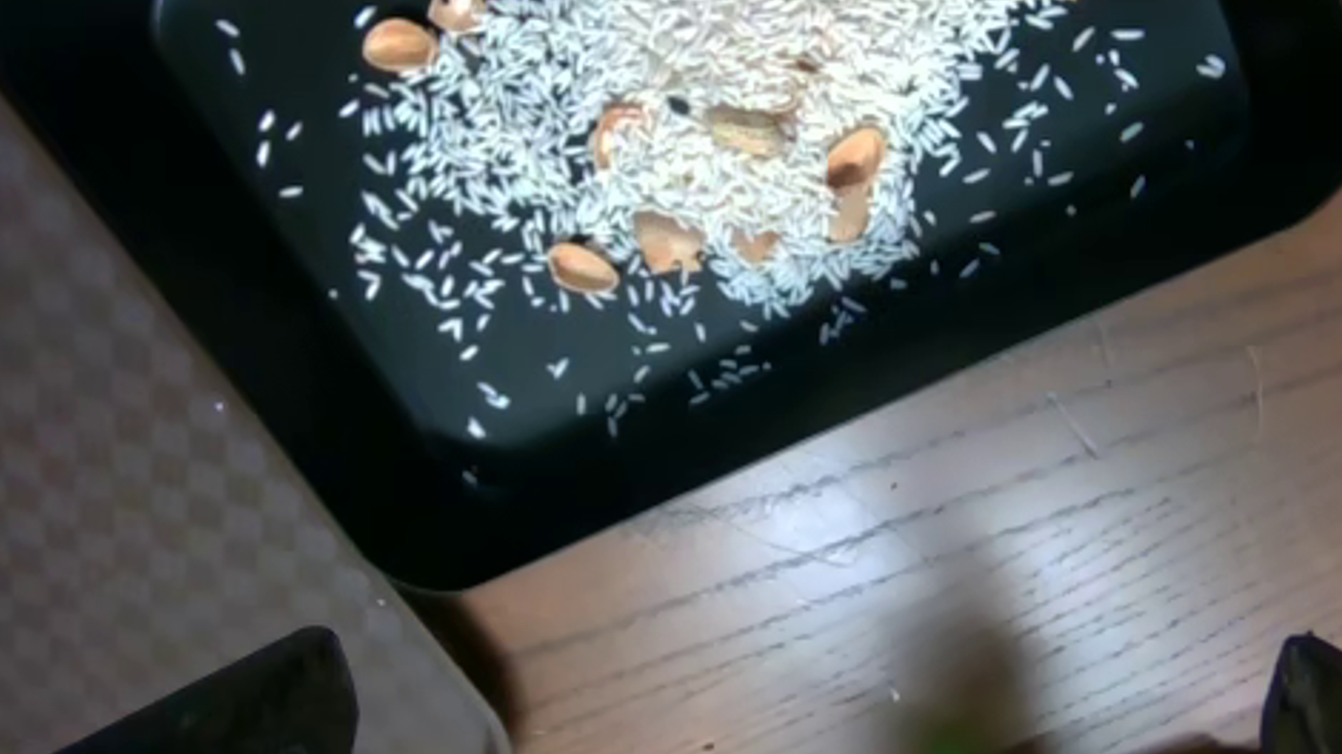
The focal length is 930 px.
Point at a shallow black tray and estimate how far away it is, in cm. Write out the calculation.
Pixel: (1274, 138)
Edge pixels: (112, 228), (1286, 228)
Size in pixels = 1286 - 112 = 1174 px
Physical size: about 27.4 cm
Distance from the camera = focal length * physical size / size in pixels = 930 * 27.4 / 1174 = 21.7 cm
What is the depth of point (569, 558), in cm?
29.6
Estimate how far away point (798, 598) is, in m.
0.295
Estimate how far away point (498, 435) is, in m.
0.280
